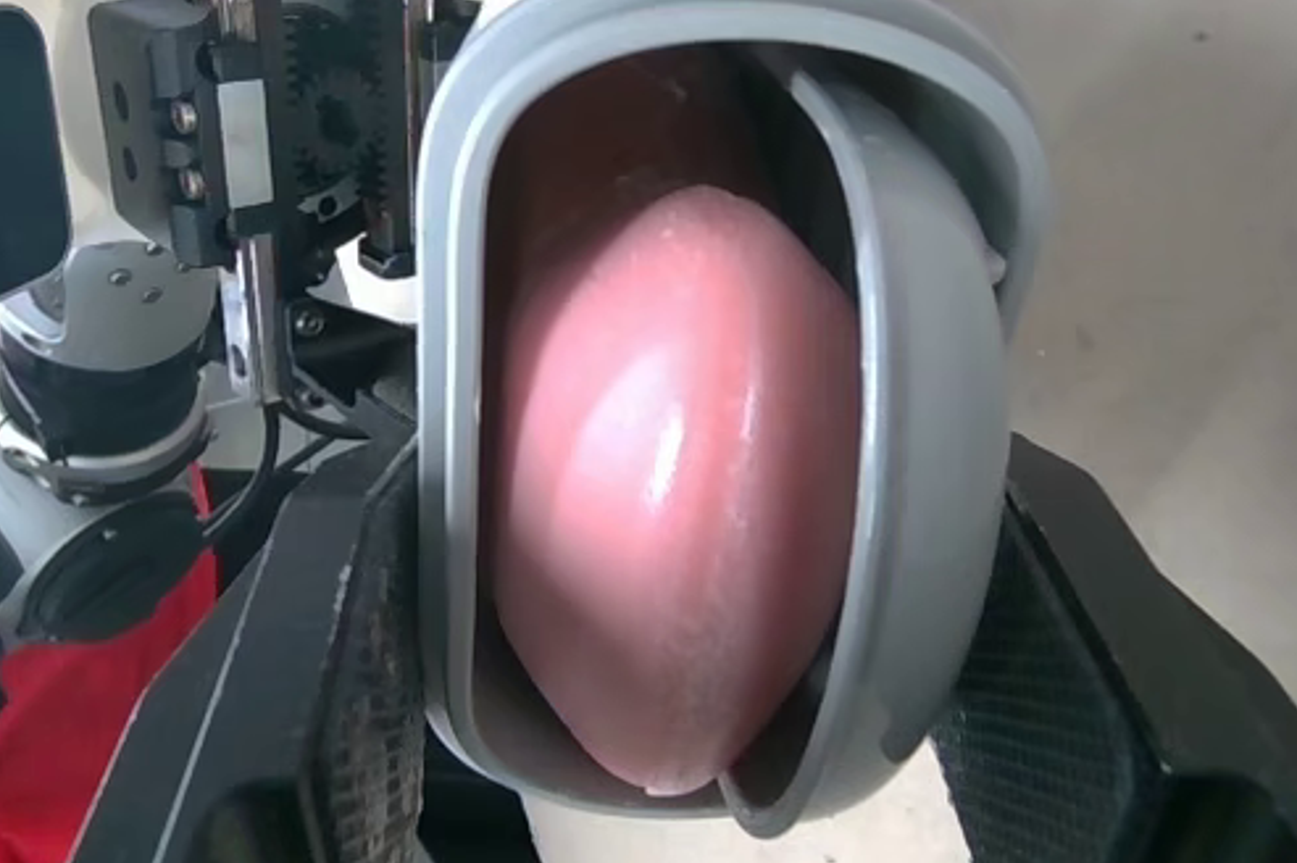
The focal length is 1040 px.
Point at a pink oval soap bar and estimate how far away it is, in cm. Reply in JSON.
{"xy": [672, 464], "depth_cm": 6.1}
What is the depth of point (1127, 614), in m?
0.063
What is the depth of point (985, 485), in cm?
6.3
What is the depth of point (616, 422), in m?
0.064
